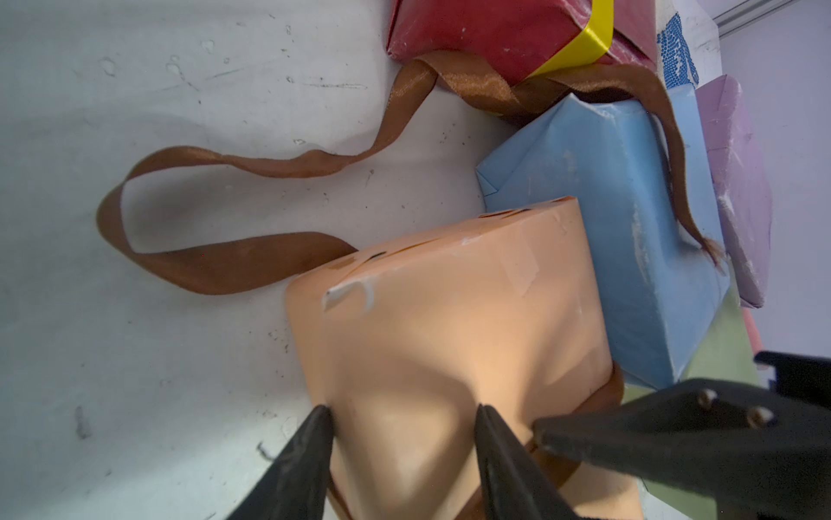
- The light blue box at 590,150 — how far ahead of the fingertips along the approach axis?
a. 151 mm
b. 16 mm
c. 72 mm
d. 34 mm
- c.
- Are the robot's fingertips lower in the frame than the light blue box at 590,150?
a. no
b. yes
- b.
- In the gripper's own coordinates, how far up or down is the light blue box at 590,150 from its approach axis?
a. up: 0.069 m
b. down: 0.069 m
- a.
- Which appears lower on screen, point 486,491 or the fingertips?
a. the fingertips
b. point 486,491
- b.
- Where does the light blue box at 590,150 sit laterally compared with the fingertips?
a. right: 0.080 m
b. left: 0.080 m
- a.
